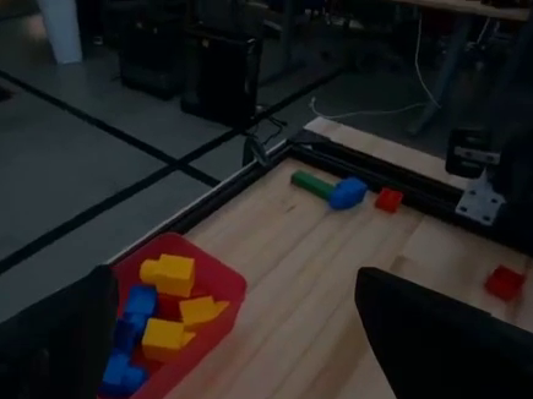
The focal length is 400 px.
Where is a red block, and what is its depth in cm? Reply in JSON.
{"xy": [504, 284], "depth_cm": 48.2}
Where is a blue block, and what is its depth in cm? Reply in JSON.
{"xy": [348, 192], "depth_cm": 60.9}
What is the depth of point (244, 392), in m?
0.39
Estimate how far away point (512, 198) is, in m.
0.35
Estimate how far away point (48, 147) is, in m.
2.43
